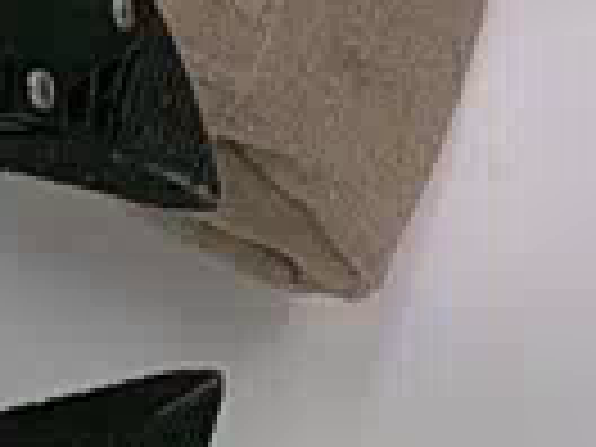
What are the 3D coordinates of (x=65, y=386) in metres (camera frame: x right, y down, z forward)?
(-0.058, 0.043, 0.278)

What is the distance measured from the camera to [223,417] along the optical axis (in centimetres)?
29.4

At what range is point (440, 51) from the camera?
0.295m

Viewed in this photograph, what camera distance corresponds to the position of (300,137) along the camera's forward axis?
0.265 m

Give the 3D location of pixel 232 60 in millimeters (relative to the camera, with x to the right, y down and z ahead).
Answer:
(-14, -40, 260)

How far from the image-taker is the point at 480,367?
0.339 m

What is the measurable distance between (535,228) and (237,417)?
0.450 feet

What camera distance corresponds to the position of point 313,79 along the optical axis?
0.271m

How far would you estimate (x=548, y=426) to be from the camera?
34.6 centimetres

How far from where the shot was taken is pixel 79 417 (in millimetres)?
172

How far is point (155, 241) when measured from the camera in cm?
29.3

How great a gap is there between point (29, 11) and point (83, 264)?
0.130 meters

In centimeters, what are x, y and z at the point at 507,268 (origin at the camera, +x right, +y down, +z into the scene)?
(7.7, 1.6, 35.4)

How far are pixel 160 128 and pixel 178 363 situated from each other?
0.373 ft

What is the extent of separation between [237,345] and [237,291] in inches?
0.63

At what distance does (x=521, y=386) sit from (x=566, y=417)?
24 mm

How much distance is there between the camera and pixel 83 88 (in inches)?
6.85
